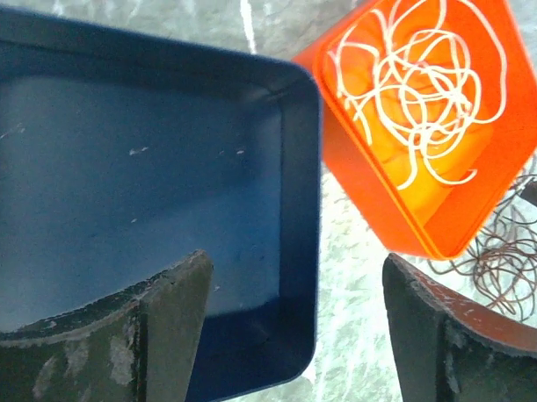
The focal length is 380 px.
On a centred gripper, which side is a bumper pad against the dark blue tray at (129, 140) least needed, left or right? right
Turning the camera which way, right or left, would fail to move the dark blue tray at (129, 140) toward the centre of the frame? right
